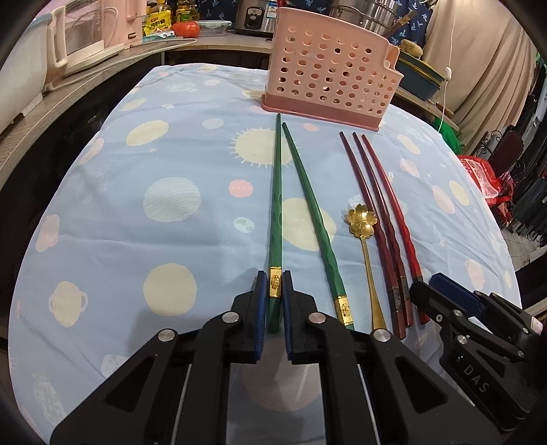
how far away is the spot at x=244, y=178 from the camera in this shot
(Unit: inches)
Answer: 6.8 in
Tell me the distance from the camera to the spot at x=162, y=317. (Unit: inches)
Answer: 4.0 in
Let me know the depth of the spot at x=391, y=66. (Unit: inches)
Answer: 8.6 in
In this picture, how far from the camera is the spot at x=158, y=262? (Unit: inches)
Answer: 4.7 in
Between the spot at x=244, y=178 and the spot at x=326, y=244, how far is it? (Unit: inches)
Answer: 3.4 in
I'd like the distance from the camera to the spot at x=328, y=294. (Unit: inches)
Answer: 5.0 in
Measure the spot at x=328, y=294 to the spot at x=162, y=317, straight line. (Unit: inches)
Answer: 4.1 in
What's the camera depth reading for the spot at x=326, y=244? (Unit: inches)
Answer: 5.7 in
